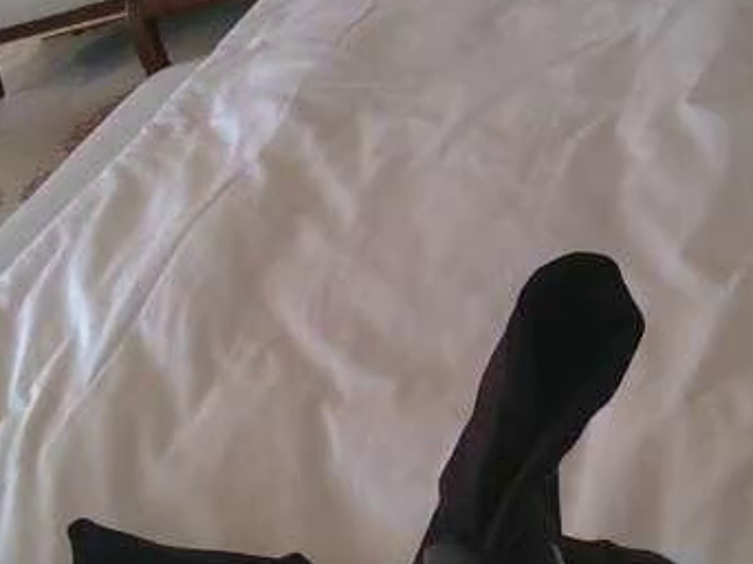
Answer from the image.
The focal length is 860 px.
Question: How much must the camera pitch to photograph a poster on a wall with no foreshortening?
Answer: 34 degrees

